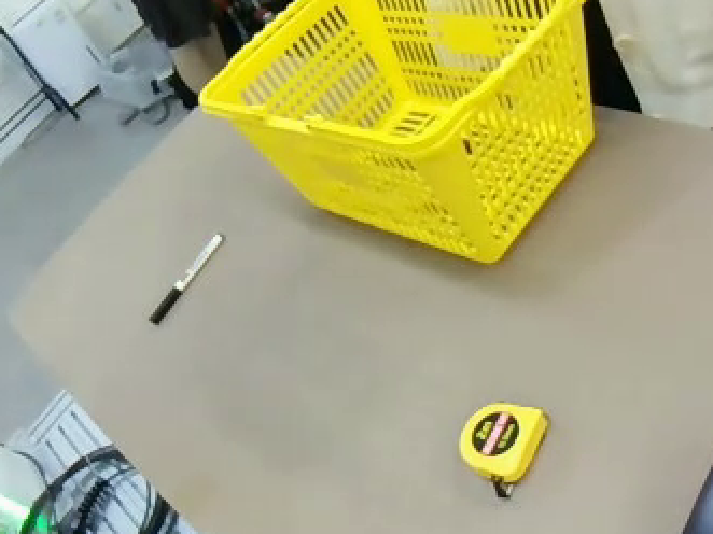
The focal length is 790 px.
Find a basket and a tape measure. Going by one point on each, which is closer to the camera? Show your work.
Basket: at (414, 93), depth ~ 89.2 cm
Tape measure: at (500, 442), depth ~ 58.2 cm
Compare the depths: 58.2 < 89.2
Closer to the camera: tape measure
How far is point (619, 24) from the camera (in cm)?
71.0
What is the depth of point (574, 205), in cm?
74.5
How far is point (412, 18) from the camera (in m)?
0.797
